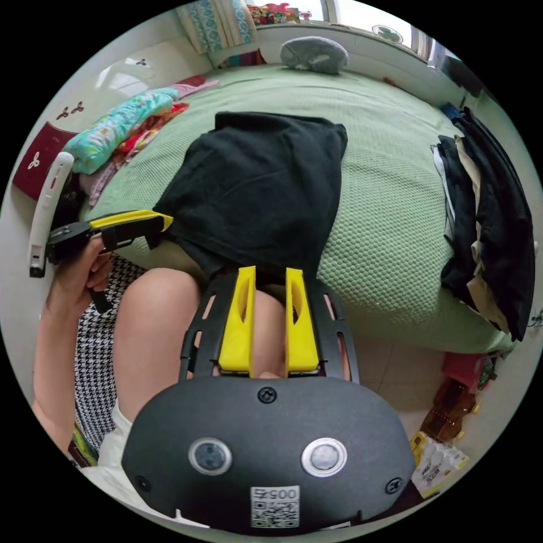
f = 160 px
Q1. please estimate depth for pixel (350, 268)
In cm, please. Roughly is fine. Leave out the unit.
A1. 19

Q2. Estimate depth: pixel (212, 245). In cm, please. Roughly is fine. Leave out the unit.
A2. 20

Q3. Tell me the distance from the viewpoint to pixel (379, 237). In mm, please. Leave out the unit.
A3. 180

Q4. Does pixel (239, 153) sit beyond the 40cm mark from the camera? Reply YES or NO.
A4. NO.

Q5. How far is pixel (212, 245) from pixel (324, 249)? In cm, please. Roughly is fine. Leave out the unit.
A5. 15

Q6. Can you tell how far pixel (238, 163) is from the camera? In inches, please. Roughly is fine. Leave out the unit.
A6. 8

